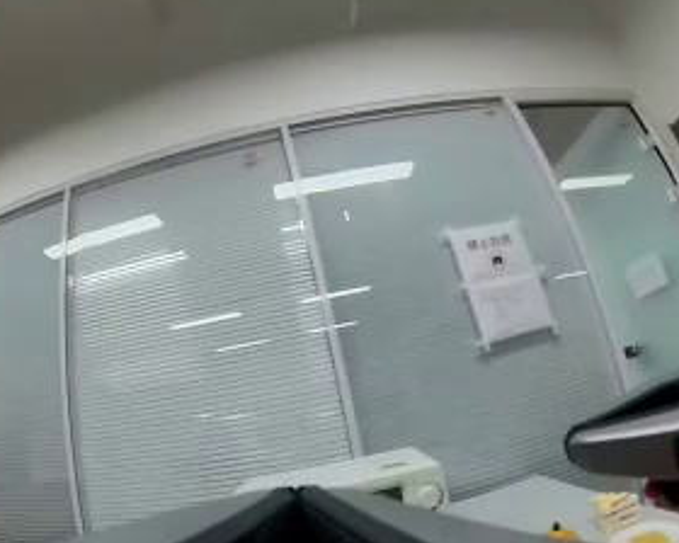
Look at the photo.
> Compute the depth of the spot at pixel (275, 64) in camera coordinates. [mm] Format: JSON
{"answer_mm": 1732}
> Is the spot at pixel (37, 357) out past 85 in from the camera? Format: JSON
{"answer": false}
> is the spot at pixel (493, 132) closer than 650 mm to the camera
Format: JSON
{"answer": false}
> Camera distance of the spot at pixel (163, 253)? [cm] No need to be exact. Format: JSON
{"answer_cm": 137}
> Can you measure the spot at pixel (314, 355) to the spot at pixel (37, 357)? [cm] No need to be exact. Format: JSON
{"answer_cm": 116}
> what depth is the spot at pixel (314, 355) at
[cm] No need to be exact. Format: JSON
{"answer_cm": 124}
